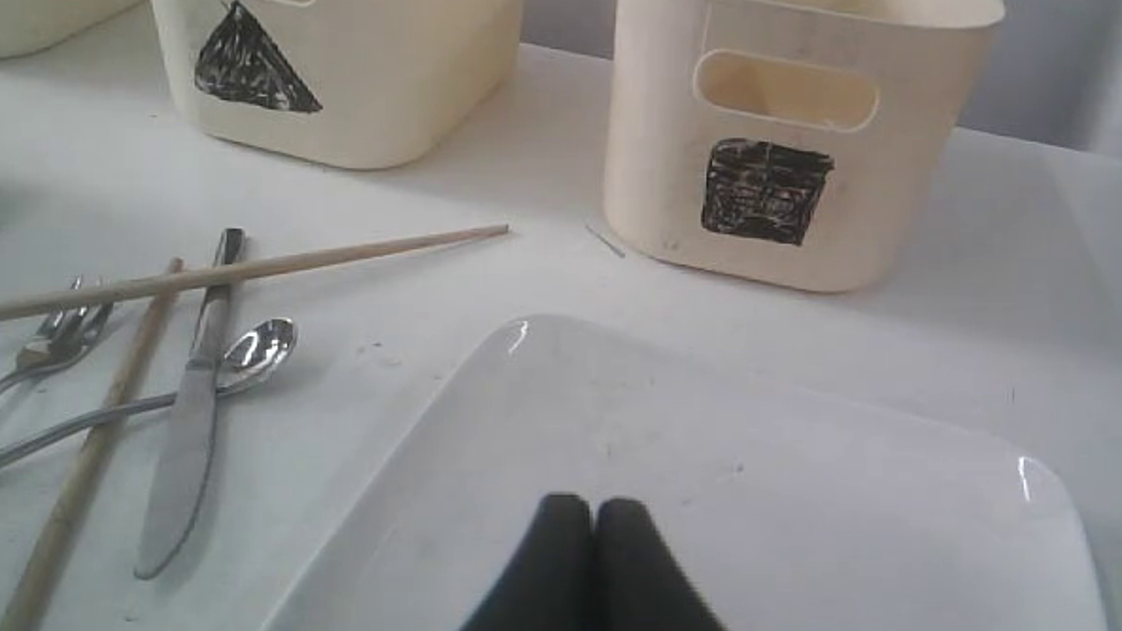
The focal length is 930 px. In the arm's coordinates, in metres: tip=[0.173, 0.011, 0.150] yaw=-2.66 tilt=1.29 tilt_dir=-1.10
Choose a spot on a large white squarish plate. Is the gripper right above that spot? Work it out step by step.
Large white squarish plate: at (841, 503)
Spot straight below the gripper: below the picture
Gap right in the picture: about 0.109 m
Gap up in the picture: about 0.165 m
Picture right, in the arm's axes = (cos(yaw), sin(yaw)) = (cos(-2.66), sin(-2.66)) = (-0.886, -0.463)
Picture up, in the arm's axes = (-sin(yaw), cos(yaw)) = (0.463, -0.886)
Move = gap right * picture right + gap up * picture up = 0.109 * (-0.886, -0.463) + 0.165 * (0.463, -0.886) = (-0.020, -0.197) m
Goal = tip + move = (0.173, 0.011) + (-0.020, -0.197) = (0.153, -0.186) m
Length of the move = sqrt((-0.020)^2 + (-0.197)^2) = 0.198 m
Lined up (within 0.02 m)? 0.198 >= 0.02, so no
